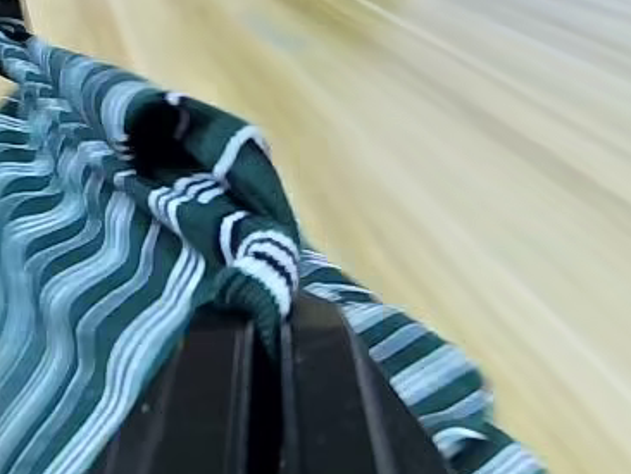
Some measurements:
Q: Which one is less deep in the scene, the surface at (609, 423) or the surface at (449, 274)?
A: the surface at (609, 423)
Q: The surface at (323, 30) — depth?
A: 24.8 inches
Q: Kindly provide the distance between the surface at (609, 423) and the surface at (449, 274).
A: 3.9 inches
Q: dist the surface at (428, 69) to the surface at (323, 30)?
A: 6.0 inches
